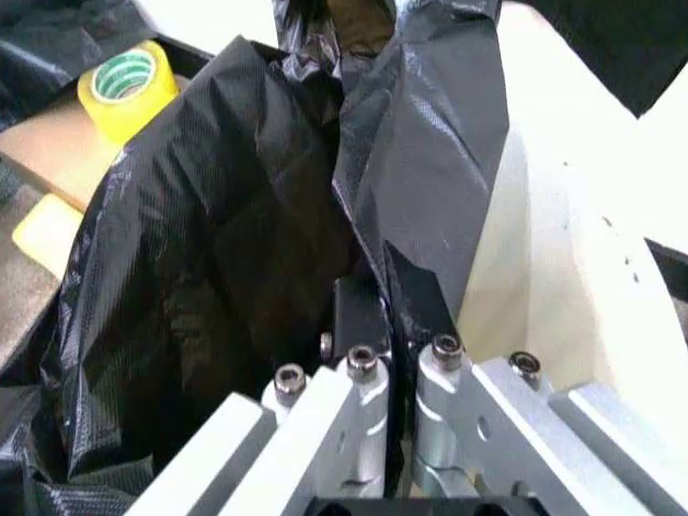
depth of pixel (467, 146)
I'd say 14.7 centimeters.
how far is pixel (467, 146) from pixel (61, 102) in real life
I'd say 60.7 centimeters.
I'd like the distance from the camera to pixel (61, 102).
Close to 51.2 centimeters.
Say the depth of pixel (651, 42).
I'd say 26.3 centimeters.
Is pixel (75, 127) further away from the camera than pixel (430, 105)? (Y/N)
Y.
